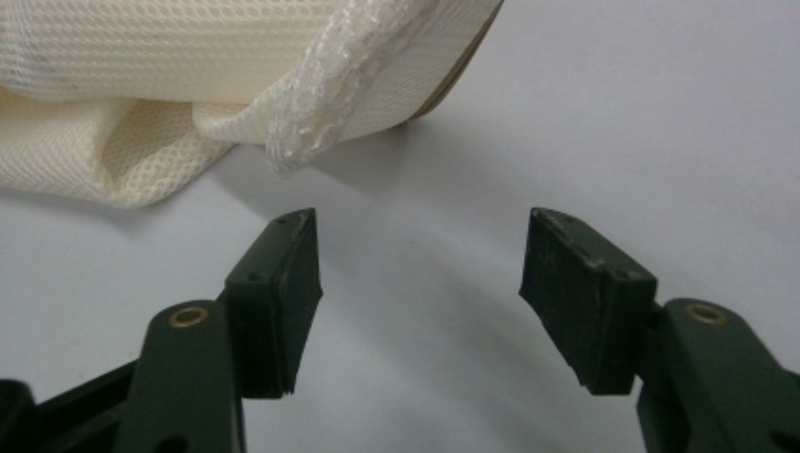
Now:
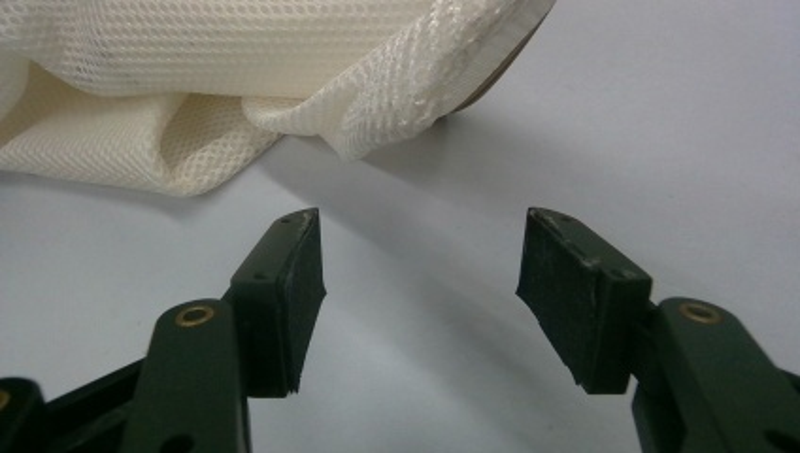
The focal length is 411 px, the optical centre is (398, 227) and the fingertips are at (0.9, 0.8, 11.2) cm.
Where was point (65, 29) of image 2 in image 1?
out of view
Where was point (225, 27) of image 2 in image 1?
[160, 30]
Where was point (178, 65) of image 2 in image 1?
[115, 69]
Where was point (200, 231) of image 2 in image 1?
[147, 244]
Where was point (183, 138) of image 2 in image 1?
[129, 146]
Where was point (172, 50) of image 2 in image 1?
[107, 53]
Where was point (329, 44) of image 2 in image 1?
[272, 48]
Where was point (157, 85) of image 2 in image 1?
[96, 90]
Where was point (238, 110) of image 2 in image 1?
[186, 116]
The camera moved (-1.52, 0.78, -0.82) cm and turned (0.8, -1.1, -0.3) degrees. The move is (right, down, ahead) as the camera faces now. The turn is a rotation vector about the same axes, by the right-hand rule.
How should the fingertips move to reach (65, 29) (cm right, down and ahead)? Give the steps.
In image 1: out of view, so can't triangulate
Estimated depth ≈ 17.5 cm
Right of the camera = (x − centre x) × depth / focal length = (65 − 398) × 17.5 / 411 = -14.2 cm
Down from the camera = (y − centre y) × depth / focal length = (29 − 227) × 17.5 / 411 = -8.4 cm
Offset = (right, down, depth) − fingertips = (-14.2, -8.4, 17.5) − (0.9, 0.8, 11.2) = (-15.1, -9.2, 6.3) cm
Would the fingertips close on that exact spot? no
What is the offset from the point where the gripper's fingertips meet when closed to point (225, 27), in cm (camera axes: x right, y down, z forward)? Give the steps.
In image 1: (160, 30)
Lens distortion: small
Corrected for the turn = (160, 30) rotated by (-0.8, 1.1, 0.3) degrees = (173, 38)
Shift in x = 173 − 225 = -52 px
Pixels from centre = 173 − 398 = -225 px
Depth = (focal length × move right − pixels from centre × move ahead) / shift = (411 × (-1.52) − (-225) × (-0.82)) / (-52) = (-624.72 − 184.5) / (-52) = -809.22 / (-52) = 15.6 cm
Right of the camera = (x − centre x) × depth / focal length = (225 − 398) × 15.6 / 411 = -6.6 cm
Down from the camera = (y − centre y) × depth / focal length = (27 − 227) × 15.6 / 411 = -7.6 cm
Offset = (right, down, depth) − fingertips = (-6.6, -7.6, 15.6) − (0.9, 0.8, 11.2) = (-7.5, -8.4, 4.4) cm
Would the fingertips close on that exact spot? no
